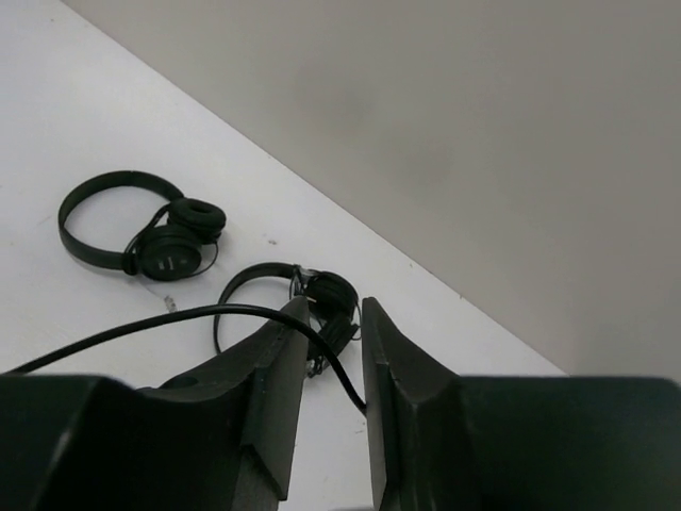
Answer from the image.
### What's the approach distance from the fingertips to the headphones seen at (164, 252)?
20.6 centimeters.

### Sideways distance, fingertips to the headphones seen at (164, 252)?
19.6 centimeters to the left.

